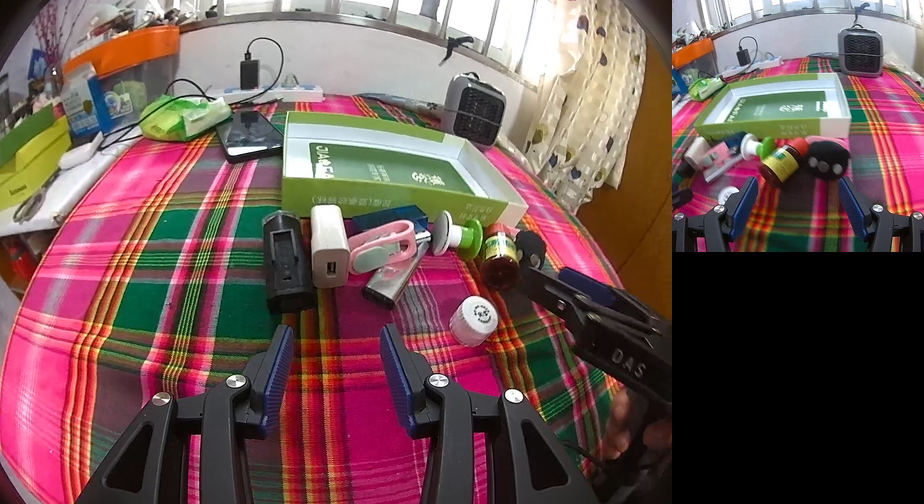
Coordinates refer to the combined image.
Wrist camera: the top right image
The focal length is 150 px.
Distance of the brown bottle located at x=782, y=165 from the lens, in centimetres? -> Maybe 13.6 cm.
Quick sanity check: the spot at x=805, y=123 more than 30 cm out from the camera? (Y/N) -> N
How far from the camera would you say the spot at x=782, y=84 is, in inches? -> It's 12.1 in away.
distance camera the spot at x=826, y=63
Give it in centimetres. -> About 48.6 cm from the camera.
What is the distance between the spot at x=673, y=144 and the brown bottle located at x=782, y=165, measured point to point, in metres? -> They're about 0.286 m apart.
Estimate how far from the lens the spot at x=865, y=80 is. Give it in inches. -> The depth is 13.3 in.
